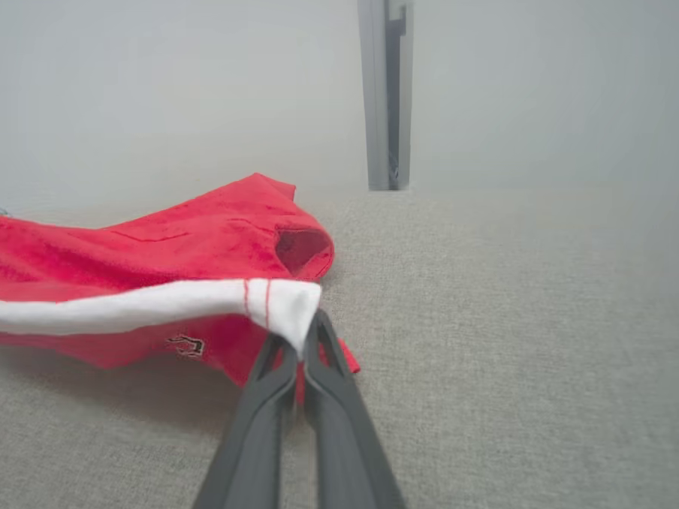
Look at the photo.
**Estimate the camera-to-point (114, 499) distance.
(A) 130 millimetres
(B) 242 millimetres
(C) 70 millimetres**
A

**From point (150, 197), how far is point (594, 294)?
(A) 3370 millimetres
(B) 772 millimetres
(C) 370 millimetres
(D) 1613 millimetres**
B

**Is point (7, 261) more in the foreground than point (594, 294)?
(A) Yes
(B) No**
A

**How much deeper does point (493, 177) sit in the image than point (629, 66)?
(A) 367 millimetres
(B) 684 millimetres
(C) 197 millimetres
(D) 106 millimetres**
D

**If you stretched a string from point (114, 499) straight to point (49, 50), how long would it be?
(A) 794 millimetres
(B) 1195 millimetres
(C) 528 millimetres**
A

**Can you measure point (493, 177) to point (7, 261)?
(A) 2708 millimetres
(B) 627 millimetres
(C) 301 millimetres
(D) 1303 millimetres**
B

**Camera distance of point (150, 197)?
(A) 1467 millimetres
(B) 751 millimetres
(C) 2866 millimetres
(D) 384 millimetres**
B

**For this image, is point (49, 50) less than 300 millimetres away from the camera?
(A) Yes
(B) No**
B

